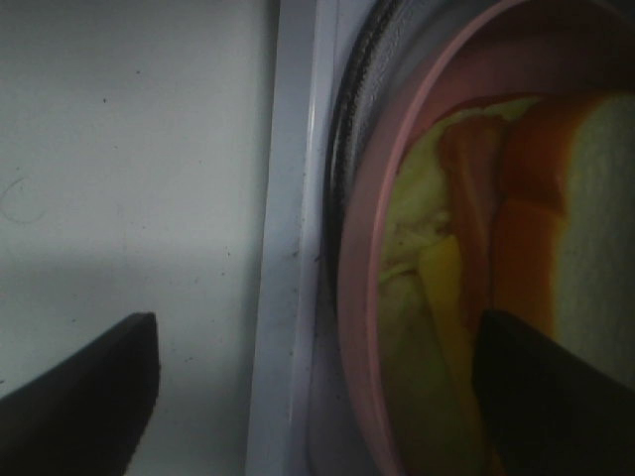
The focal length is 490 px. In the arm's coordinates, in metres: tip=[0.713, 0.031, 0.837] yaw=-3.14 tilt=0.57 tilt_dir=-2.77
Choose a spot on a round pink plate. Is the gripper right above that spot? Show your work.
Round pink plate: pixel (357, 327)
Going straight down, the gripper lands at: (195, 264)
Gap right in the image ~ 0.018 m
Gap up in the image ~ -0.001 m
Image right, in the arm's axes = (cos(yaw), sin(yaw)) = (cos(-3.14), sin(-3.14)) = (-1.000, -0.002)
Image up, in the arm's axes = (-sin(yaw), cos(yaw)) = (0.002, -1.000)
Move = gap right * image right + gap up * image up = 0.018 * (-1.000, -0.002) + (-0.001) * (0.002, -1.000) = (-0.018, 0.001) m
Target = tip + move = (0.713, 0.031) + (-0.018, 0.001) = (0.695, 0.032) m
Length of the move = sqrt((-0.018)**2 + 0.001**2) = 0.018 m
Lined up (within 0.02 m)? 0.018 < 0.02, so yes
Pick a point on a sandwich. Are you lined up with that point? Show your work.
Sandwich: pixel (467, 297)
Going straight down, the gripper lands at: (195, 264)
Gap right in the image ~ 0.064 m
Gap up in the image ~ 0.000 m
Image right, in the arm's axes = (cos(yaw), sin(yaw)) = (cos(-3.14), sin(-3.14)) = (-1.000, -0.002)
Image up, in the arm's axes = (-sin(yaw), cos(yaw)) = (0.002, -1.000)
Move = gap right * image right + gap up * image up = 0.064 * (-1.000, -0.002) + 0.000 * (0.002, -1.000) = (-0.064, 0.000) m
Target = tip + move = (0.713, 0.031) + (-0.064, 0.000) = (0.649, 0.031) m
Length of the move = sqrt((-0.064)**2 + 0.000**2) = 0.064 m
Lined up (within 0.02 m)? 0.064 >= 0.02, so no
